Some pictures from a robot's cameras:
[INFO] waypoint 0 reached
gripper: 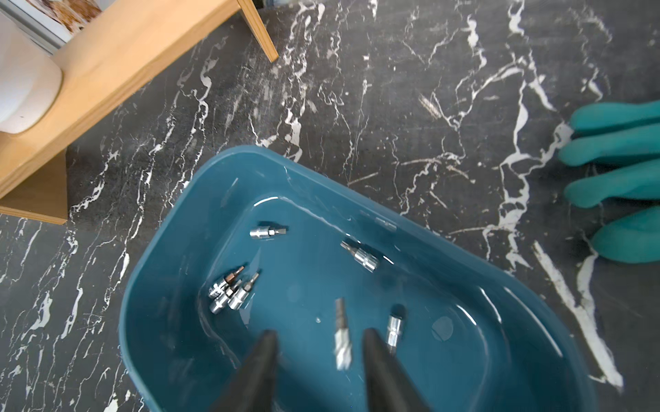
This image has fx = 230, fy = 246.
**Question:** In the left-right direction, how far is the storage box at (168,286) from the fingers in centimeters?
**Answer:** Left: 12.6 centimetres.

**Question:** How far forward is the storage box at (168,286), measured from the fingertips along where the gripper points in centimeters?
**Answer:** 8.0 centimetres.

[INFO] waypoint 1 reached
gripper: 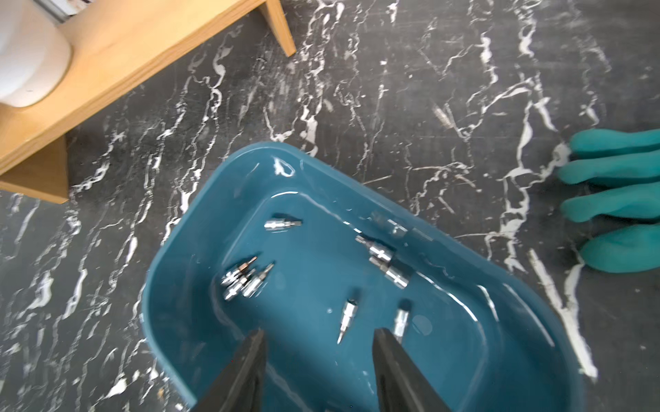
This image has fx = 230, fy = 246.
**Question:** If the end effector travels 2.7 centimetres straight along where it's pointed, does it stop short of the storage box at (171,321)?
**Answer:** Yes.

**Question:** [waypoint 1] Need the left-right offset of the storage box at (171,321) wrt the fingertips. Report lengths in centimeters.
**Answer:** Left: 11.5 centimetres.

